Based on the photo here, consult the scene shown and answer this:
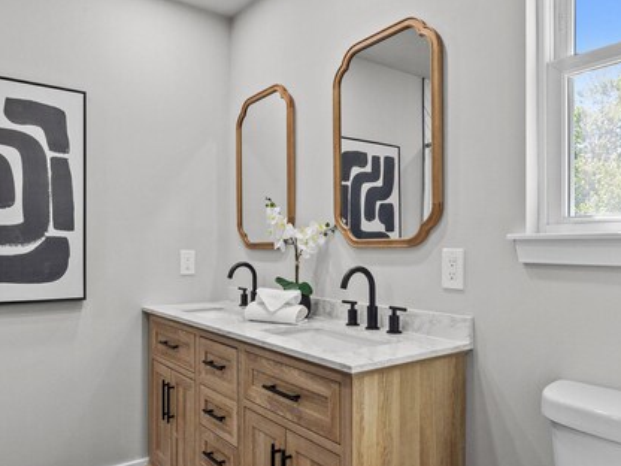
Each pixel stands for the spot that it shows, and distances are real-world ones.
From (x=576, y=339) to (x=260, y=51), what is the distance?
6.77 ft

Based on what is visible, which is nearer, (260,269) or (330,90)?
(330,90)

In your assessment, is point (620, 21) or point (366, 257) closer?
point (620, 21)

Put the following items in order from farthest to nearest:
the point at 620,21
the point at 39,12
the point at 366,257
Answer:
the point at 39,12
the point at 366,257
the point at 620,21

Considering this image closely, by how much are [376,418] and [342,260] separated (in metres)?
0.86

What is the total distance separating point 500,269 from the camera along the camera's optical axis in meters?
1.53

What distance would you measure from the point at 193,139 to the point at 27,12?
3.04ft

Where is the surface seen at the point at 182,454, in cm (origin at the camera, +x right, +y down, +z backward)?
(-56, 97, -213)

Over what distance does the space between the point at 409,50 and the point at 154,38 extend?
1.48 m

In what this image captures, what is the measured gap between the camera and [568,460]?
1.17 m

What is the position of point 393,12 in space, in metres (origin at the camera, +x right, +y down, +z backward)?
(0.31, -0.82, -1.91)

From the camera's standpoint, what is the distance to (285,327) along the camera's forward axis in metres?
1.90

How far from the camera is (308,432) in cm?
141

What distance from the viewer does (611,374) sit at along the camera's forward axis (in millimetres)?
1266

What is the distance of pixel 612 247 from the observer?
126cm

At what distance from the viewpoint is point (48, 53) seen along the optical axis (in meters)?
2.35

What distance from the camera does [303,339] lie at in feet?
5.39

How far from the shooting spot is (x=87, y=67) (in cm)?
245

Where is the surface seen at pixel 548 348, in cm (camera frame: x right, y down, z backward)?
(67, 33, -140)

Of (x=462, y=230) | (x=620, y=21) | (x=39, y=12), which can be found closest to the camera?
(x=620, y=21)

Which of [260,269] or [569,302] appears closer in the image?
[569,302]

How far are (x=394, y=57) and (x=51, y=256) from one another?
1725 millimetres

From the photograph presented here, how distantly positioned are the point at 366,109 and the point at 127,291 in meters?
1.49
